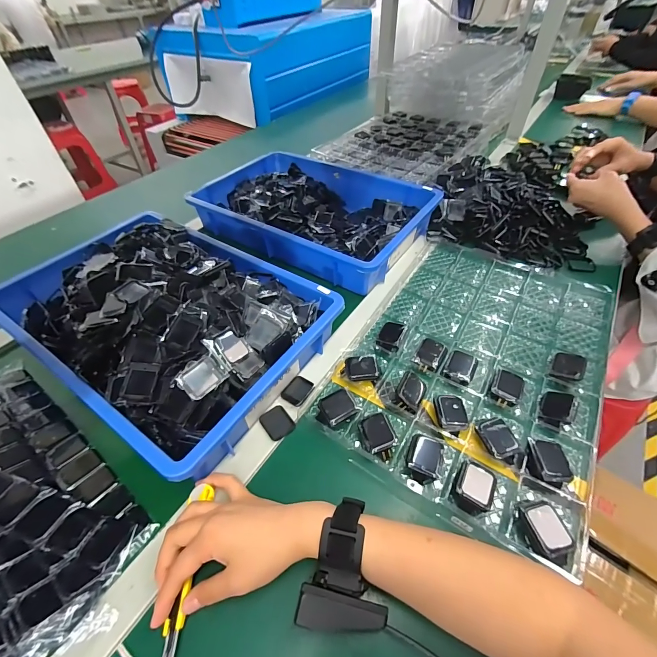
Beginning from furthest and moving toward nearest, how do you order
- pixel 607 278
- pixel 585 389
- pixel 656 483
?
pixel 656 483, pixel 607 278, pixel 585 389

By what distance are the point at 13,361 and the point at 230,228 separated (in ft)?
1.311

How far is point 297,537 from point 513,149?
44.16 inches

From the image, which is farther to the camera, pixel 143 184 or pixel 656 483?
pixel 656 483

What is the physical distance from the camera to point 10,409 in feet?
1.372

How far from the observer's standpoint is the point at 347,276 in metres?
0.555

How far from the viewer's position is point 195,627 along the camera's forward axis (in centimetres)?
27.6

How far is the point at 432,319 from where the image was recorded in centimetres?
51.4

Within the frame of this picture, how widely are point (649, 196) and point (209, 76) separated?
1.560 metres

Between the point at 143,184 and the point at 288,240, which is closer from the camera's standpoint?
the point at 288,240

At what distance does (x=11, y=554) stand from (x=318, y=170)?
78.7 centimetres

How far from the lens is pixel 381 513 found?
13.58 inches

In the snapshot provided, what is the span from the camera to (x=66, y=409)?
42.9 centimetres

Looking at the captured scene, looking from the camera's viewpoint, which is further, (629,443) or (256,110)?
(256,110)

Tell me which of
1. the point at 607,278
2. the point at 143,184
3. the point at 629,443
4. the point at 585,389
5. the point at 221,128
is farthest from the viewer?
the point at 221,128

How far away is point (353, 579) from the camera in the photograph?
271 mm

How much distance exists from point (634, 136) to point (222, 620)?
1552mm

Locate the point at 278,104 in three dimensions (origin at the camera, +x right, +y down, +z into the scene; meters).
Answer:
(-0.199, -0.894, 1.325)

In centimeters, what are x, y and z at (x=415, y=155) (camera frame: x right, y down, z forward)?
(21.3, -42.3, 81.3)

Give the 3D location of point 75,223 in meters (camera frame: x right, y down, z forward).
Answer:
(-0.591, -0.245, 0.776)

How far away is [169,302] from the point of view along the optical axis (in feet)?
1.317

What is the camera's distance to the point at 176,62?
1.409 metres

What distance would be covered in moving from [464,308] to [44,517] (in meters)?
0.572
